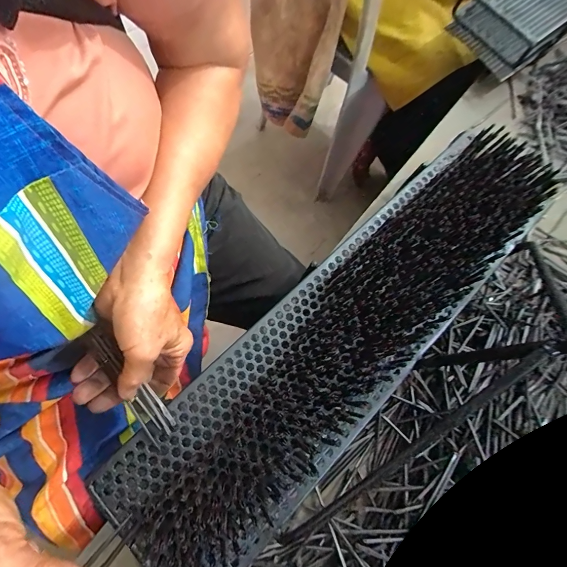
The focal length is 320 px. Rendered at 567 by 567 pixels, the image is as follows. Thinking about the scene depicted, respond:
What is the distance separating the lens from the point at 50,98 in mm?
161

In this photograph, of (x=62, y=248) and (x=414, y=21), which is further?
(x=414, y=21)

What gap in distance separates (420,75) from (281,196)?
1.755 feet

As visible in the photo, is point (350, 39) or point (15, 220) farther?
point (350, 39)

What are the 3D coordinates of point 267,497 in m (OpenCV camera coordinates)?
(-0.017, 0.189, 0.280)

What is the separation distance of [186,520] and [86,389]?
0.14m

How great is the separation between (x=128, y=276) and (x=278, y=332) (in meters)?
0.16

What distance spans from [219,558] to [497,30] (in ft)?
2.70

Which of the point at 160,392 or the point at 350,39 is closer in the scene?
the point at 160,392

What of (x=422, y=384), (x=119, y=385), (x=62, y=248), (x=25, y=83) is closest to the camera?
(x=25, y=83)

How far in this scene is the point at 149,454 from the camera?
27.2cm

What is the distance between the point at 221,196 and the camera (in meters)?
0.45

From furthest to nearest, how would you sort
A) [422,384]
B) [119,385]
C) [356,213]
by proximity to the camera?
1. [356,213]
2. [422,384]
3. [119,385]

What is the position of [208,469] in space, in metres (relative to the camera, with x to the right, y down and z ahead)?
(-0.070, 0.167, 0.279)

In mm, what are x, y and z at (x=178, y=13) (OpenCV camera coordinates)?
(-72, -179, 217)

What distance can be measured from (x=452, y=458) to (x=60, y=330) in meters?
0.39

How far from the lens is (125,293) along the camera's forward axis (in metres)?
0.23

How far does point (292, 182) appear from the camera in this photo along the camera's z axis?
44.42 inches

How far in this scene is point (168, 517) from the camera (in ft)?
0.85

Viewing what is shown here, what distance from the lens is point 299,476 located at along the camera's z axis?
0.29m

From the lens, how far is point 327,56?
2.327 feet

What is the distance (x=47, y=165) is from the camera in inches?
6.52

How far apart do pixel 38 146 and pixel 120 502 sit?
0.28 metres
